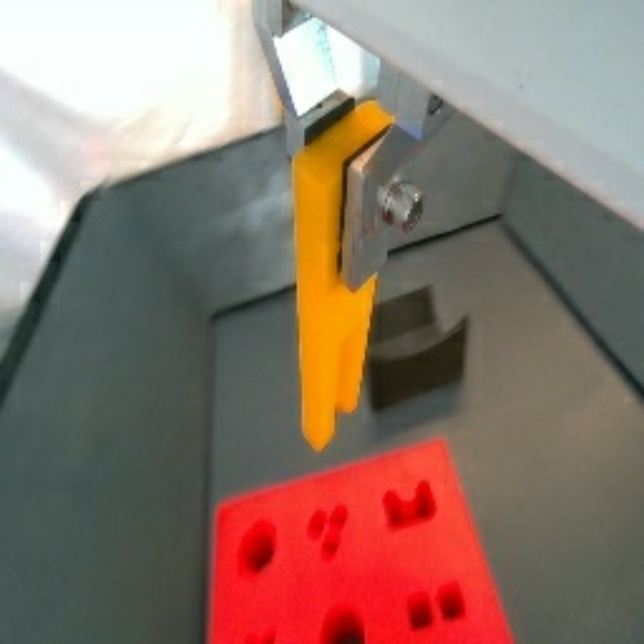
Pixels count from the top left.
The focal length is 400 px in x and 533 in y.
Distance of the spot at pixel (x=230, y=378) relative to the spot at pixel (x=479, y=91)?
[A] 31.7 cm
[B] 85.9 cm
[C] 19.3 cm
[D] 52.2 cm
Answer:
D
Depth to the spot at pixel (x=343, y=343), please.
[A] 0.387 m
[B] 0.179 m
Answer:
B
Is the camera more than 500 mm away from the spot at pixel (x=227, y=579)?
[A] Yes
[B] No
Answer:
B
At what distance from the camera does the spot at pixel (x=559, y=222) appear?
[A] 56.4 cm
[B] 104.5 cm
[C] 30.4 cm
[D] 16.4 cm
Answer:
A
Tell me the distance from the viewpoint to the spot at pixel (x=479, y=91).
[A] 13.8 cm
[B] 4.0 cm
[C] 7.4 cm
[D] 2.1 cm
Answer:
C
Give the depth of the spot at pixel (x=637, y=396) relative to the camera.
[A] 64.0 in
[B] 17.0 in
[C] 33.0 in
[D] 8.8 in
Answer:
B
